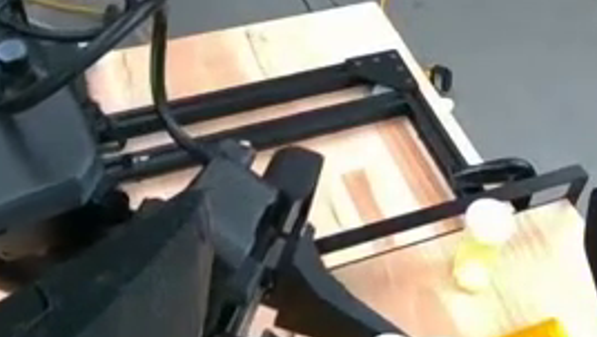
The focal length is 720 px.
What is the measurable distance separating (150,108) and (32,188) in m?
0.440

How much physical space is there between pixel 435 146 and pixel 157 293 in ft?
2.076

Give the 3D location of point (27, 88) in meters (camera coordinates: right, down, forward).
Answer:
(-0.112, -0.034, 0.305)

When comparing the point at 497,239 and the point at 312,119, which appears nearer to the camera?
the point at 497,239

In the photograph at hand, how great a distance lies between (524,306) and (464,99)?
1589 millimetres

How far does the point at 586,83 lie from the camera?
2015 millimetres

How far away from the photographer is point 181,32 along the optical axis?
209.6 centimetres

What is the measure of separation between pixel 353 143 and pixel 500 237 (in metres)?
0.325

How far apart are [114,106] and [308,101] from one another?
0.194 m

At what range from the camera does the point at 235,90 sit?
73.3cm

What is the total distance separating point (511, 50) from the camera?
2101 mm

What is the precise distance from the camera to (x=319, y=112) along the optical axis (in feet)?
2.363

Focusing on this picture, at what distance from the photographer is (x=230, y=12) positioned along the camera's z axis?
2172mm

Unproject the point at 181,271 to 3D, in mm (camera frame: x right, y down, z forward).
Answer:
(-14, 12, 91)

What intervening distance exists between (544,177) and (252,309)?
0.815 feet

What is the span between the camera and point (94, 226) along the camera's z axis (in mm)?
315

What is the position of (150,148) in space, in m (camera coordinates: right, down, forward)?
(-0.137, -0.021, 0.688)

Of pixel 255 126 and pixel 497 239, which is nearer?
pixel 497 239

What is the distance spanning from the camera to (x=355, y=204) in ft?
2.191

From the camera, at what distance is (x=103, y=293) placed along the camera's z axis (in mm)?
74
